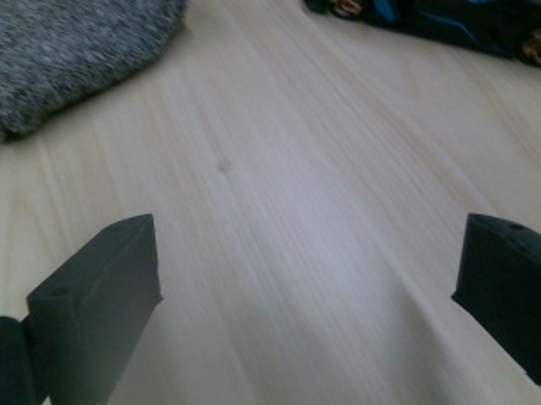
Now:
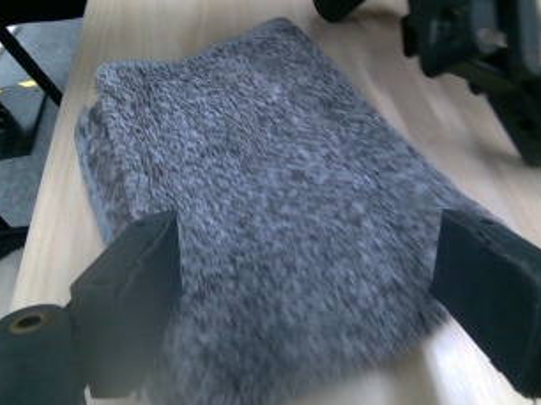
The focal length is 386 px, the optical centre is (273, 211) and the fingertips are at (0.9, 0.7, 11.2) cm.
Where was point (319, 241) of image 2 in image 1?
[67, 9]
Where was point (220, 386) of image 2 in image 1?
out of view
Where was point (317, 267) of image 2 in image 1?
[68, 24]
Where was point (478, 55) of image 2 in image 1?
out of view
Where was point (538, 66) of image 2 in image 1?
out of view
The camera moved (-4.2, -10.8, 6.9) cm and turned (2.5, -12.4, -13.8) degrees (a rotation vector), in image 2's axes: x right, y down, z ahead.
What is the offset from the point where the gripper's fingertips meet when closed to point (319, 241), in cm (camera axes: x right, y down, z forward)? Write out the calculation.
Same point in image 1: (67, 9)
Lens distortion: small
Without the rotation = (67, 9) rotated by (-2.5, 12.4, 13.8) degrees = (213, 14)
Disparity in y = 14 - 241 = -227 px
Pixels from centre = 14 - 211 = -197 px
Depth = (focal length · move down - pixels from centre · move ahead) / disparity = (386 · (-10.8) - (-197) · 6.9) / (-227) = (-4168.8 - (-1359.3)) / (-227) = -2809.5 / (-227) = 12.4 cm
Right of the camera = (x - centre x) · depth / focal length = (319 - 273) · 12.4 / 386 = 1.5 cm
Down from the camera = (y - centre y) · depth / focal length = (241 - 211) · 12.4 / 386 = 1.0 cm
From the fingertips = (right, down, depth) - fingertips = (1.5, 1.0, 12.4) - (0.9, 0.7, 11.2) = (0.6, 0.3, 1.2) cm
Is that point where the fingertips would close? maybe
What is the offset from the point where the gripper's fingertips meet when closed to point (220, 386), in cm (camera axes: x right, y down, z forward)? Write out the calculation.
Same point in image 1: out of view, so can't triangulate
Estimated depth ≈ 9.4 cm
Right of the camera = (x - centre x) · depth / focal length = (220 - 273) · 9.4 / 386 = -1.3 cm
Down from the camera = (y - centre y) · depth / focal length = (386 - 211) · 9.4 / 386 = 4.3 cm
From the fingertips = (right, down, depth) - fingertips = (-1.3, 4.3, 9.4) - (0.9, 0.7, 11.2) = (-2.2, 3.6, -1.8) cm
Is that point where the fingertips would close? no
